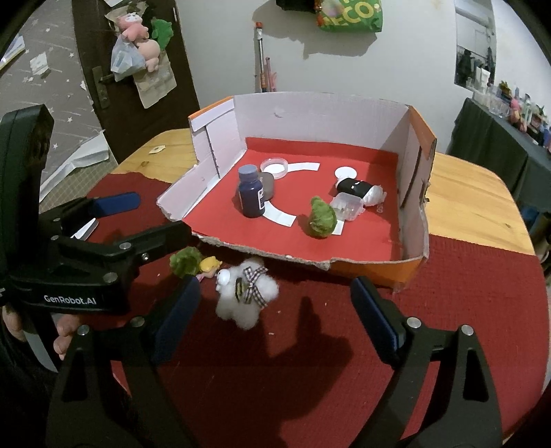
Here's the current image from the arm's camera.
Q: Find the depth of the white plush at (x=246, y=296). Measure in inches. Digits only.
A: 6.2
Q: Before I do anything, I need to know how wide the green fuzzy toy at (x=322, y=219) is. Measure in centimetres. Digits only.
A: 2.8
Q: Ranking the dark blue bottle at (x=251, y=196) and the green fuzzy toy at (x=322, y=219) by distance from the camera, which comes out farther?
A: dark blue bottle
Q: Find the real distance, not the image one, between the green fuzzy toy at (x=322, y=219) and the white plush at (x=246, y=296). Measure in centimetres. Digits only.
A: 9.8
